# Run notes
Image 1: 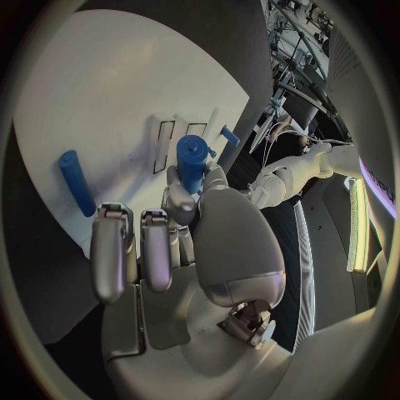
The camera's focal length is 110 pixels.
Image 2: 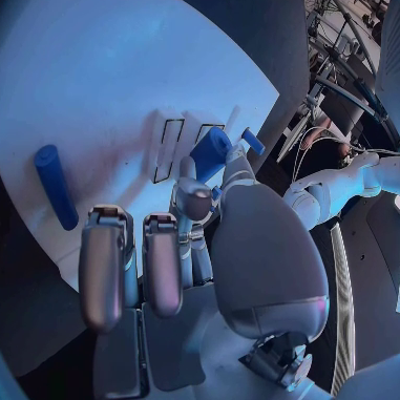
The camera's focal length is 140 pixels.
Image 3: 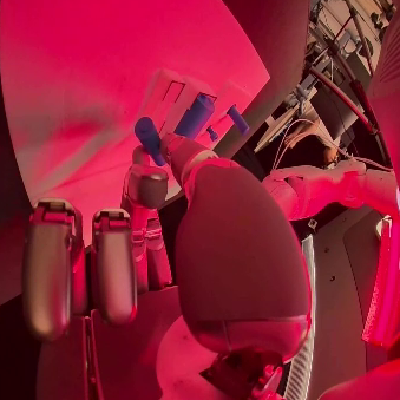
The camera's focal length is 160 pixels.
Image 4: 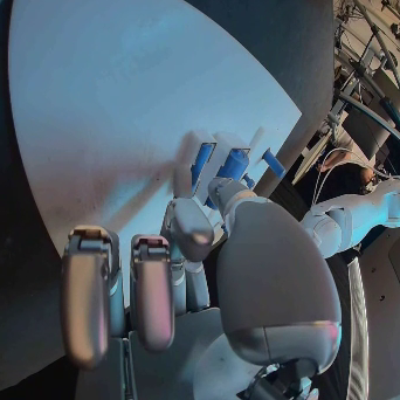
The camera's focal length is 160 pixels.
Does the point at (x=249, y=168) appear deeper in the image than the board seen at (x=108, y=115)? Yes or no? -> yes
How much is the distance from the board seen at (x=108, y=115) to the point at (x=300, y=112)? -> 13.3 inches
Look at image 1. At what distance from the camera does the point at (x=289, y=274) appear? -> 46.7 inches
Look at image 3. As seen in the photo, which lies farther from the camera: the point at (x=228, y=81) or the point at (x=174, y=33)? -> the point at (x=228, y=81)
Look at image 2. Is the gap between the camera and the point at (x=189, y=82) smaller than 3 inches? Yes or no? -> no
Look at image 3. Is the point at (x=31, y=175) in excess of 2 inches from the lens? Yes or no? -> yes
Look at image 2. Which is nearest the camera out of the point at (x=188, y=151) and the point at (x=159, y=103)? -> the point at (x=159, y=103)
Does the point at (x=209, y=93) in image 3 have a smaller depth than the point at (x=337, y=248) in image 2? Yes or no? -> yes
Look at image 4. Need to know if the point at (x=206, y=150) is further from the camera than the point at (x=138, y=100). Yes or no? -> yes
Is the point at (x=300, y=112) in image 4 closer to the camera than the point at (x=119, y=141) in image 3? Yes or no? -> no
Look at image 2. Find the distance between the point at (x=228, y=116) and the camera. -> 6.7 inches
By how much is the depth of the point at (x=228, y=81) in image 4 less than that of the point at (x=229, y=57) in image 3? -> 1.7 inches
